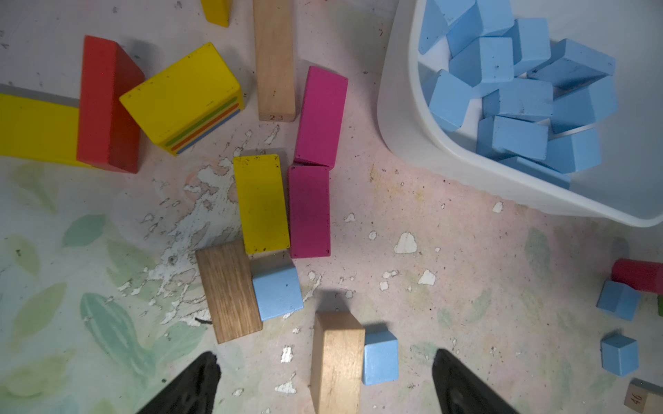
After turning this image a quarter turn clockwise, is the tan wooden block at [337, 361] above or below the brown wooden block at [227, 289]? below
If the brown wooden block at [227, 289] shifted slightly right in the frame, would the horizontal distance between the brown wooden block at [227, 289] and the blue cube at [380, 356] shrink? yes
With y measured downward from the top of the image, whose center has the lower y number, the brown wooden block at [227, 289] or the tan wooden block at [337, 361]? the brown wooden block
